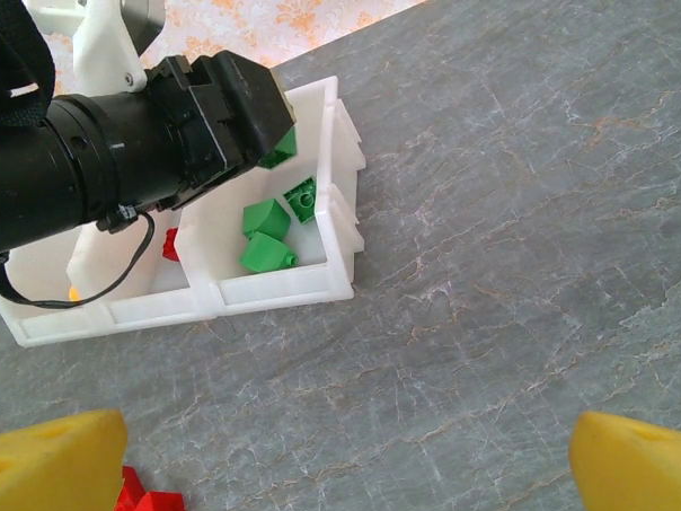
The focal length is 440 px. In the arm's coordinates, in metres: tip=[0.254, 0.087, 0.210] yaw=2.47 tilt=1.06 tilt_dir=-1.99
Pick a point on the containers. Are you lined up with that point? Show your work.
Containers: at (276, 288)
Going straight down, the gripper lands at: (494, 498)
Error right in the image ≈ -0.129 m
Error up in the image ≈ 0.141 m
Image right, in the arm's axes = (cos(yaw), sin(yaw)) = (cos(2.47), sin(2.47)) = (-0.783, 0.622)
Image up, in the arm's axes = (-sin(yaw), cos(yaw)) = (-0.622, -0.783)
Move = error right × image right + error up × image up = -0.129 × (-0.783, 0.622) + 0.141 × (-0.622, -0.783) = (0.013, -0.191) m
Target = tip + move = (0.254, 0.087) + (0.013, -0.191) = (0.267, -0.104) m
Length of the move = √(0.013² + (-0.191)²) = 0.191 m
Lined up (within 0.02 m)? 0.191 ≥ 0.02, so no
